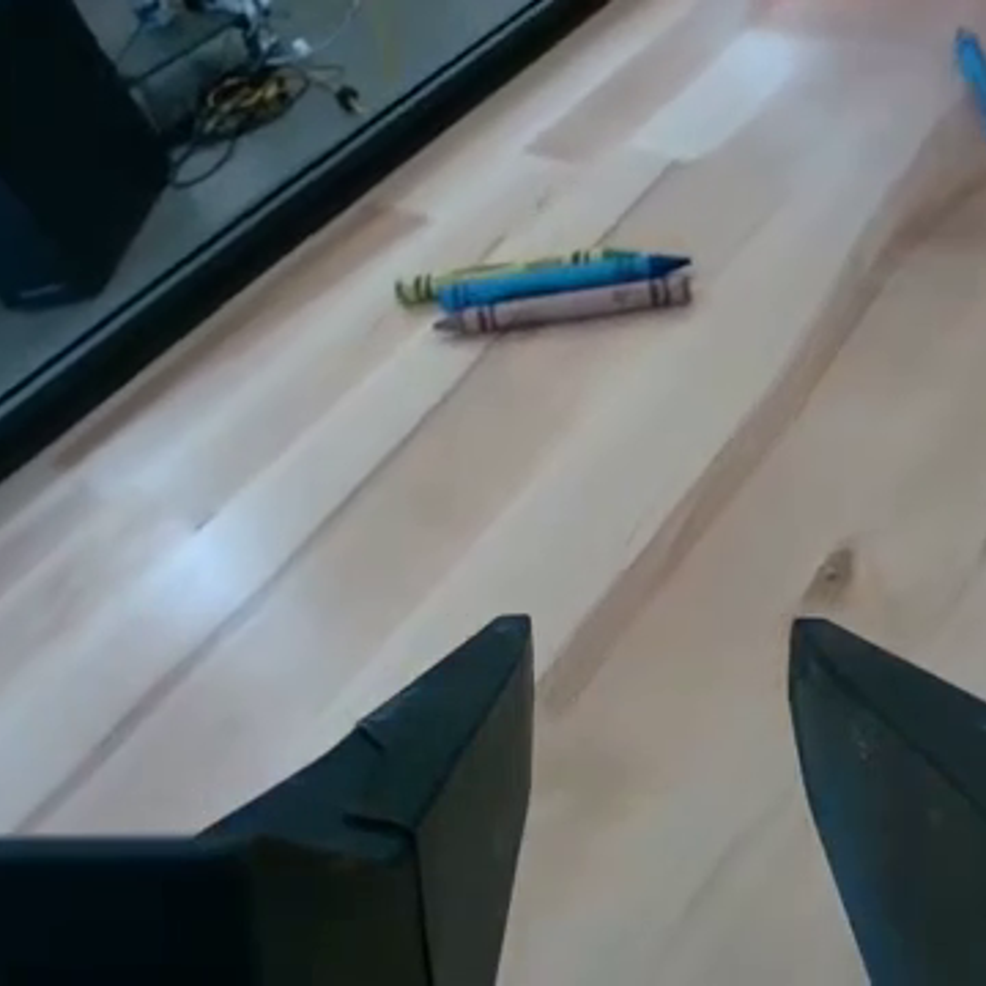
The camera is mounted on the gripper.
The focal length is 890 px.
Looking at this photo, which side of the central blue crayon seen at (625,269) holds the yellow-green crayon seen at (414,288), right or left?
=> left
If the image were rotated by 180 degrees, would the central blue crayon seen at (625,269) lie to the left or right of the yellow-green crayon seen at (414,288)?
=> left
